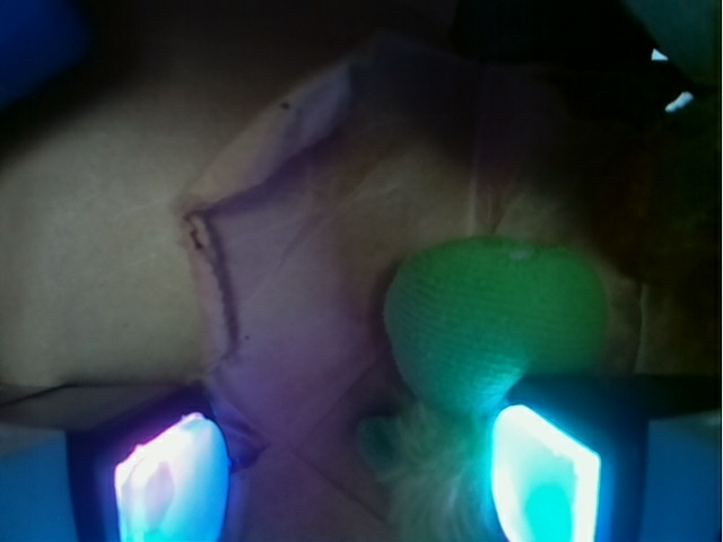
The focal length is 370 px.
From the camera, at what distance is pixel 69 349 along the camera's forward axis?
0.209 feet

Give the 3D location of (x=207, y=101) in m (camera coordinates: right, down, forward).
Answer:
(-0.024, -0.031, 0.064)

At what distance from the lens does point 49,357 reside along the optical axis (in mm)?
63

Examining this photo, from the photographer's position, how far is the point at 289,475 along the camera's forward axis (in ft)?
0.241

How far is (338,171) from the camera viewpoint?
0.223 feet

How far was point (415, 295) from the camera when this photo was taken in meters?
0.068

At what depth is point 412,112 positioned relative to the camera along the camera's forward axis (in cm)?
7.0

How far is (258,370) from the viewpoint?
7.0cm

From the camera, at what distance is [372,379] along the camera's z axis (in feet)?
0.244

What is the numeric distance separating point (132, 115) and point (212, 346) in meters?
0.043

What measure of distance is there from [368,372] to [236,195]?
4.2 cm

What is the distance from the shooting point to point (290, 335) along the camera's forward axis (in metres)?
0.070

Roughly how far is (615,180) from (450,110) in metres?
0.039

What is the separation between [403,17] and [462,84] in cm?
1.7

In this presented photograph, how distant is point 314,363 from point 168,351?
27 mm

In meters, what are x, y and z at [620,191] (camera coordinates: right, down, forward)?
(0.059, -0.018, 0.076)

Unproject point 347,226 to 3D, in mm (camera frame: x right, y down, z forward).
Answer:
(1, -9, 70)
